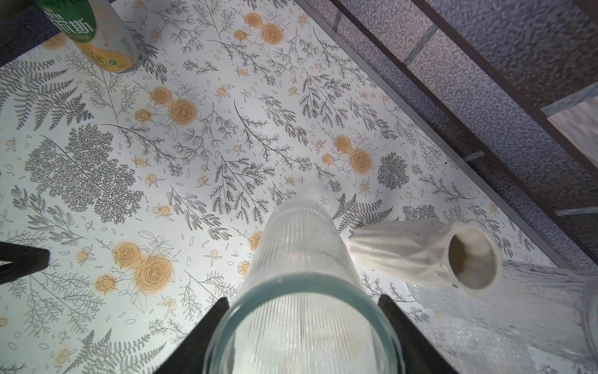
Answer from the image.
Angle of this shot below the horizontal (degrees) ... 75 degrees
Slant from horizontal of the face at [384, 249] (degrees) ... 90 degrees
